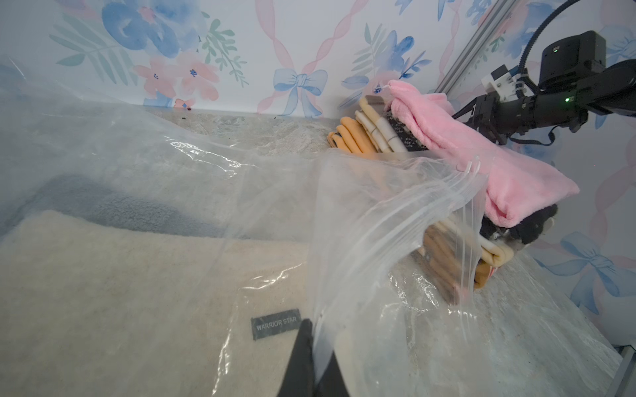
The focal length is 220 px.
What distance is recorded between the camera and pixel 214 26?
40.9cm

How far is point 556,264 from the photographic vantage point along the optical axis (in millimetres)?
561

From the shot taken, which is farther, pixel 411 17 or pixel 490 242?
pixel 411 17

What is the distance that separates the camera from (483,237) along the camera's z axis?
36.2cm

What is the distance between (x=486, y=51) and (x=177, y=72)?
0.822 m

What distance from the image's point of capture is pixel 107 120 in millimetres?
382

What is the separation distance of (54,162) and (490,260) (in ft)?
2.154

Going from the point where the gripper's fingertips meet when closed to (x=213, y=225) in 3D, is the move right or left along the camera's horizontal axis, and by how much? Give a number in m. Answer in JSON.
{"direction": "left", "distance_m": 0.147}

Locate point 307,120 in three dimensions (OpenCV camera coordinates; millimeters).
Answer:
(-17, -203, 594)

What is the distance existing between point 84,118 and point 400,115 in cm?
56.4

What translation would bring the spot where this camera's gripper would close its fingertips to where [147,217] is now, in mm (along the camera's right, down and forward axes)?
(-228, -31, 210)

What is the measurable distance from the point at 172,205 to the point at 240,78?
1.024 ft

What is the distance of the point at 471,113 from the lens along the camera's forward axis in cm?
46.3

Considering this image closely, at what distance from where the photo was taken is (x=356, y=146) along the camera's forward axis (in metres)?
0.521

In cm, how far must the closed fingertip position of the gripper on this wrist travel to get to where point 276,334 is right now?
13.7

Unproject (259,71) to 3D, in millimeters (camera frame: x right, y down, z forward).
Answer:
(-121, -274, 496)

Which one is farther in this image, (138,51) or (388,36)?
(388,36)

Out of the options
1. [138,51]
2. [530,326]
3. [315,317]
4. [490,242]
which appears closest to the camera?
[315,317]

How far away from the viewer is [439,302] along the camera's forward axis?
38.0 centimetres

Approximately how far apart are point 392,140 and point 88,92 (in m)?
0.587

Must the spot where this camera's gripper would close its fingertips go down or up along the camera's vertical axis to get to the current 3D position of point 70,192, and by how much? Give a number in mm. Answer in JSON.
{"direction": "up", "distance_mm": 62}

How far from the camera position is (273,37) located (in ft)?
1.513

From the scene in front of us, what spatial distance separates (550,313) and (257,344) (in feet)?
1.983

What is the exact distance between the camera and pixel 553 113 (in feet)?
1.153

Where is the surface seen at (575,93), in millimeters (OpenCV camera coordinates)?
(392, -152, 333)

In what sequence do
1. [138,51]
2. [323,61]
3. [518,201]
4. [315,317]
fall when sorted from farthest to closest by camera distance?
[323,61], [138,51], [518,201], [315,317]

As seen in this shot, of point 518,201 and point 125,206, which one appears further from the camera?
point 518,201
